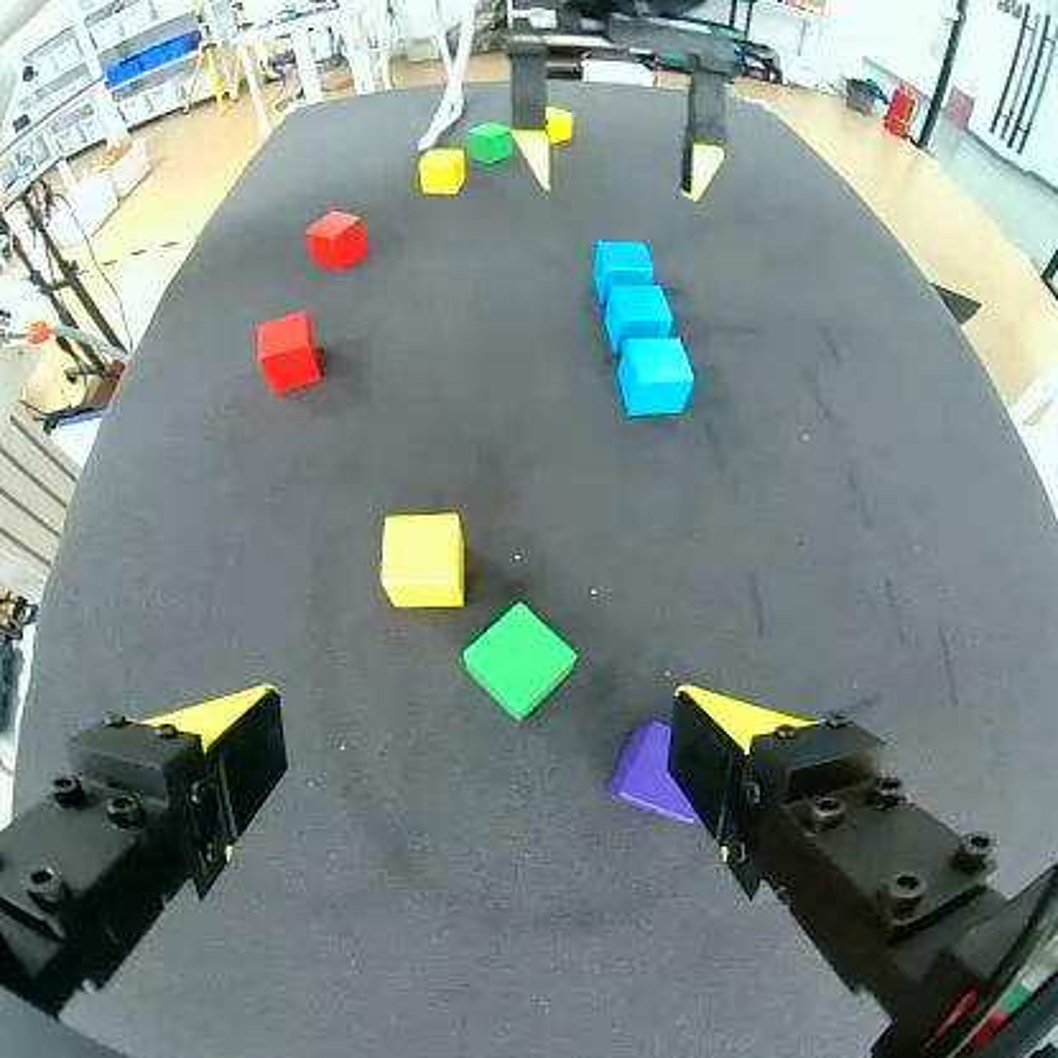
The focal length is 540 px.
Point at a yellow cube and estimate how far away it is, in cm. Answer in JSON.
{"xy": [419, 544], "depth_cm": 21.0}
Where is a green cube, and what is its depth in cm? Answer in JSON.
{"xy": [521, 659], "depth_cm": 18.8}
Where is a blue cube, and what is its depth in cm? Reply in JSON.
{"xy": [659, 373], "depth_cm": 25.1}
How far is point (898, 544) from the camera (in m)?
0.23
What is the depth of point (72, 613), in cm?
22.9
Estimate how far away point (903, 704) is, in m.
0.19
